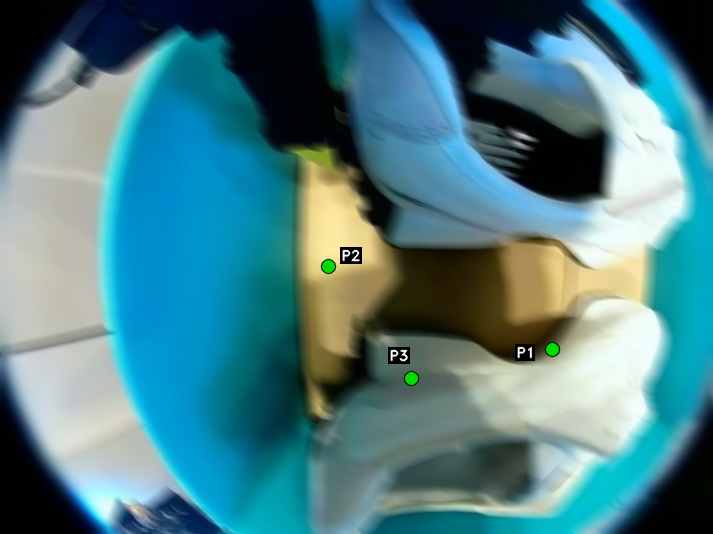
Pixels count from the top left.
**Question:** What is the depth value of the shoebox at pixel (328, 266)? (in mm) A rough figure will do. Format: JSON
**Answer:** {"result_mm": 166}

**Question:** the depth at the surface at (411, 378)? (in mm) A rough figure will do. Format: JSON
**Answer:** {"result_mm": 109}

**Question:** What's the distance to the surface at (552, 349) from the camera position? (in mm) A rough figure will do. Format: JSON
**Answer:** {"result_mm": 119}

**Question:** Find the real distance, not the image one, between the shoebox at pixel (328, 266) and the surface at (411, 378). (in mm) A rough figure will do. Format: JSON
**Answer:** {"result_mm": 94}

